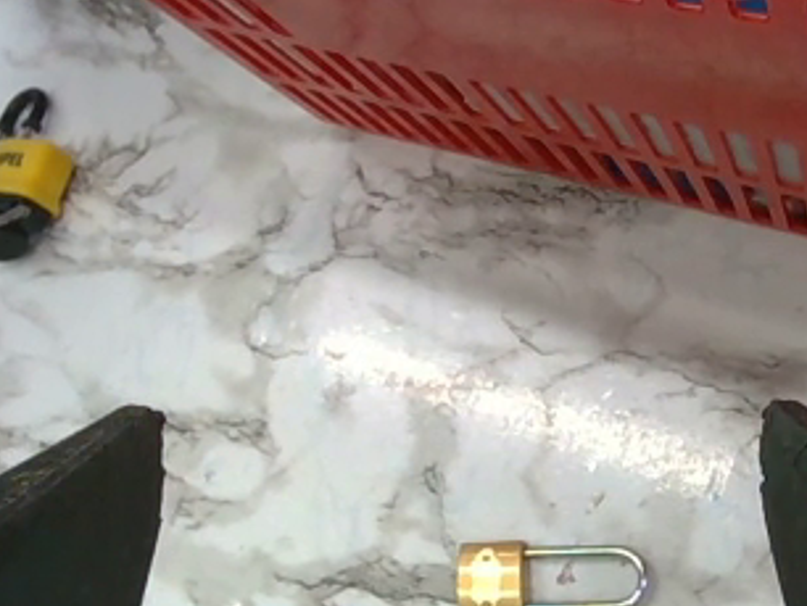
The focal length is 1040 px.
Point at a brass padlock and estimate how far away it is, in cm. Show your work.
Position in the image: (489, 565)
Edges: (457, 580), (647, 580)
Apparent span = 647 - 457 = 190 px
Real span ≈ 7.2 cm
Distance = focal length * real span / apparent span = 1040 * 7.2 / 190 = 39.4 cm
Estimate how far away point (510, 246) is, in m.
0.454
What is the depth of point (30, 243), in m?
0.540
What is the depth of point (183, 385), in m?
0.487
